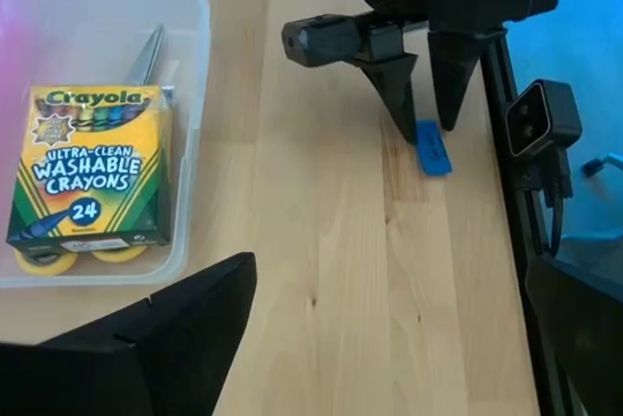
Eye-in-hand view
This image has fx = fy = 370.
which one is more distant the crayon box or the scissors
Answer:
the scissors
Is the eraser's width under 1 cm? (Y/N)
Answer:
N
